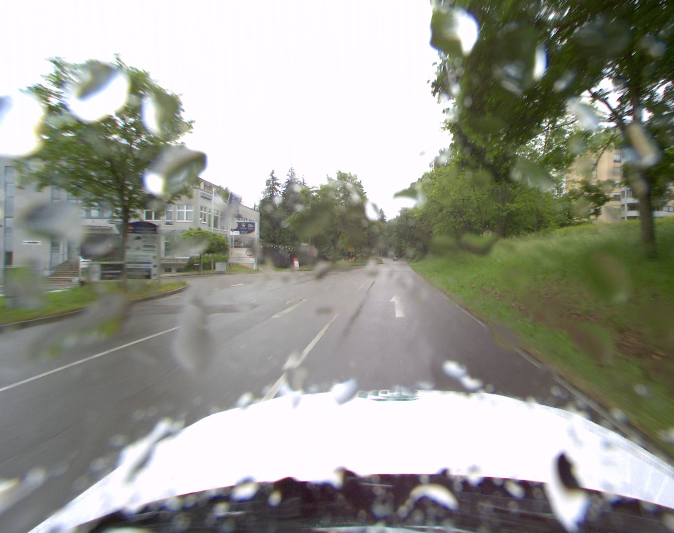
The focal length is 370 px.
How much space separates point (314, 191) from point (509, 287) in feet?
106

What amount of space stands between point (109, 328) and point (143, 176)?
7.77 metres

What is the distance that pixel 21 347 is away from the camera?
722 cm

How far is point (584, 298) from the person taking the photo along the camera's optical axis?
8776mm

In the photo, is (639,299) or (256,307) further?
(256,307)

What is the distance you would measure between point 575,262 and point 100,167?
54.7 feet

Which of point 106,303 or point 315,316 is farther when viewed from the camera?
point 106,303

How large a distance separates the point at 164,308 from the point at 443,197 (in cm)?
2233

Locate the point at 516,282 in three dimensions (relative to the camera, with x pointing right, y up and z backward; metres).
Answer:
(6.94, -0.62, -13.37)

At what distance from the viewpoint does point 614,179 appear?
46.9 feet

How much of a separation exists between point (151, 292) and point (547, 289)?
46.7ft

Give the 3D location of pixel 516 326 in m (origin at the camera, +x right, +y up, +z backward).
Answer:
(3.47, -1.14, -6.71)

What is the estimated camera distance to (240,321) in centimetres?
888

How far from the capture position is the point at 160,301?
529 inches

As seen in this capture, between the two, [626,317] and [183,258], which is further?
[183,258]

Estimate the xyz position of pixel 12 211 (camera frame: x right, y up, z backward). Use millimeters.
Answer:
(-33480, 5809, -42924)

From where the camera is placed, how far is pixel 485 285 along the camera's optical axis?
15.5 meters

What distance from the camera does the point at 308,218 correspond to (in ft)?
138

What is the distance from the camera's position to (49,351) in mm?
6746

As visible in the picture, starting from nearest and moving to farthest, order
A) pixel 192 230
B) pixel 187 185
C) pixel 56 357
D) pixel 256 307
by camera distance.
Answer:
pixel 56 357, pixel 256 307, pixel 187 185, pixel 192 230

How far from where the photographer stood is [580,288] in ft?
31.5

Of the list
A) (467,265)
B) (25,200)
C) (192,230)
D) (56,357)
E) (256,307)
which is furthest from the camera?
(25,200)

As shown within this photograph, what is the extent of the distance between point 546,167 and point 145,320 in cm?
1620
